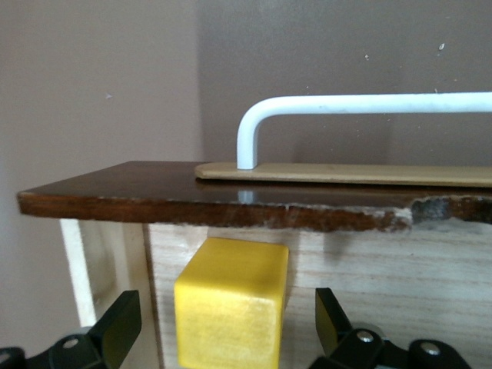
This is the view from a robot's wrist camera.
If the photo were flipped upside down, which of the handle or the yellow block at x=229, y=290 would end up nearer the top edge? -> the yellow block
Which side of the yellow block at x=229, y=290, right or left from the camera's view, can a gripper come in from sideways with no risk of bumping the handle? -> left
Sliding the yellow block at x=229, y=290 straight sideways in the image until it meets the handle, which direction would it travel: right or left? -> right
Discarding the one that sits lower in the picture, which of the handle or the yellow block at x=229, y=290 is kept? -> the handle
